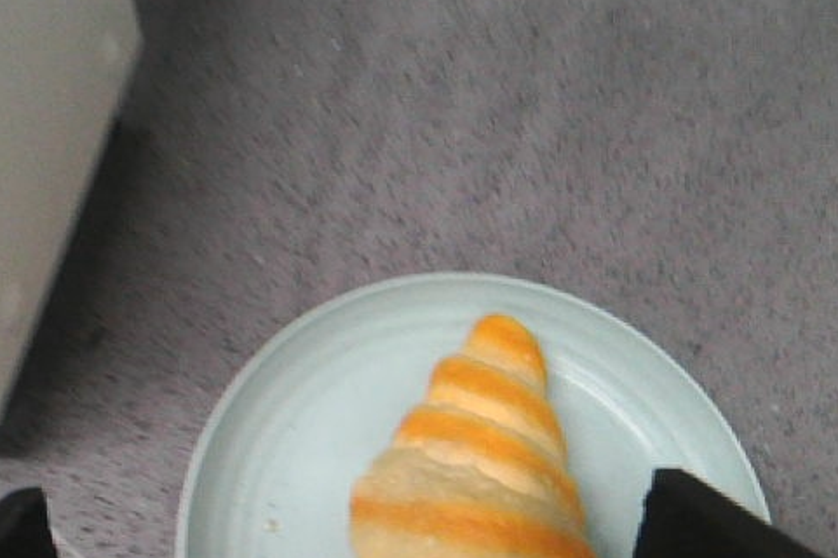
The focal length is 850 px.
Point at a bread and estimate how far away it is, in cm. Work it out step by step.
Location: (467, 517)
Opposite edges: (355, 554), (583, 509)
Span in pixels = √((583 - 355)² + (554 - 509)²) = 232 px
True span ≈ 7.6 cm
Depth = focal length × true span / span in pixels = 850 × 7.6 / 232 = 27.8 cm
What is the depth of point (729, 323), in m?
0.359
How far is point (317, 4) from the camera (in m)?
0.445
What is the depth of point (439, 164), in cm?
39.5
